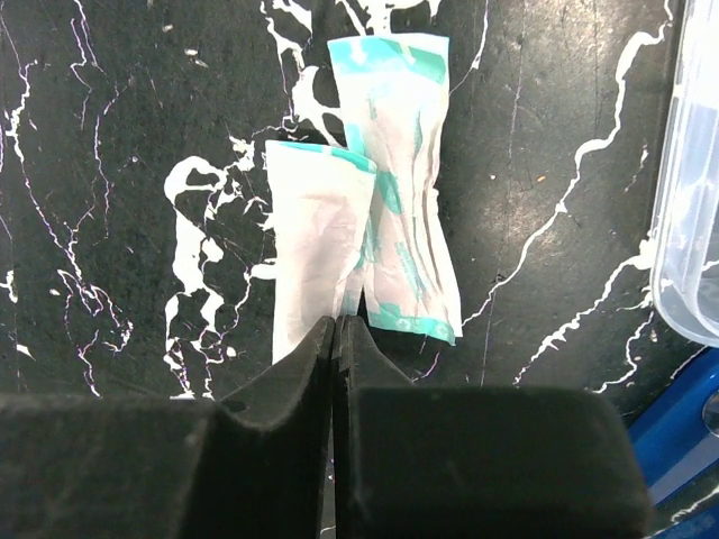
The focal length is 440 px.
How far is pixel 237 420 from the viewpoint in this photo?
0.124 ft

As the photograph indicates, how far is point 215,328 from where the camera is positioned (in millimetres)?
163

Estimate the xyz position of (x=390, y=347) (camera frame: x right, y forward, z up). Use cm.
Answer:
(1.0, 15.4, -2.6)

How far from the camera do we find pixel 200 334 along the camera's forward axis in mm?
166

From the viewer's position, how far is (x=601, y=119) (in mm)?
107

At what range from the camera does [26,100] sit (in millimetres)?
131

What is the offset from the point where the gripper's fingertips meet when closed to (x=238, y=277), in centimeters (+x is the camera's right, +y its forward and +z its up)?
(-3.3, 0.1, 1.5)

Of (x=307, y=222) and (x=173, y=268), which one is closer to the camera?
(x=307, y=222)

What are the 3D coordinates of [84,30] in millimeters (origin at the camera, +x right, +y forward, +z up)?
(-74, 118, 65)

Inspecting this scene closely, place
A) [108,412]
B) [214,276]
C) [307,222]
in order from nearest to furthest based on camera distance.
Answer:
[108,412] → [307,222] → [214,276]

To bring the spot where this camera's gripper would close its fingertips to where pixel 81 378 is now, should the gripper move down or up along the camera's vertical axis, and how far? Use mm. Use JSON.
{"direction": "down", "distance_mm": 29}

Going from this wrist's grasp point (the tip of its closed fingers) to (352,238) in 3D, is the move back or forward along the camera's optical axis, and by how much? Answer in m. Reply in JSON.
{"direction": "back", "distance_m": 0.021}

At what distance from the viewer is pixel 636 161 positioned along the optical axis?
111 mm

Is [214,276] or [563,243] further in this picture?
[214,276]

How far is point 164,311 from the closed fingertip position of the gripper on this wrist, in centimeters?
6.6

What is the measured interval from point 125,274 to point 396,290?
0.10 meters

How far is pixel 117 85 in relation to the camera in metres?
0.12

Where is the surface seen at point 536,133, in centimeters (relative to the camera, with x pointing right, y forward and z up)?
(4.5, 11.1, 3.6)

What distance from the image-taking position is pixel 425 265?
13.2 centimetres

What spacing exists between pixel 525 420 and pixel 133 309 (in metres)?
0.17

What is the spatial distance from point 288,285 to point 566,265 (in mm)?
84

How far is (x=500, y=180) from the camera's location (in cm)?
11.9

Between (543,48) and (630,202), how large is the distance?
0.05 m

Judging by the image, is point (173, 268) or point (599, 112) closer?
point (599, 112)

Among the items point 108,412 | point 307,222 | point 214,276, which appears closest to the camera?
point 108,412

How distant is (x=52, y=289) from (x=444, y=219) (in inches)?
5.89

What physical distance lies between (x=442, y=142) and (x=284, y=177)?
44 mm
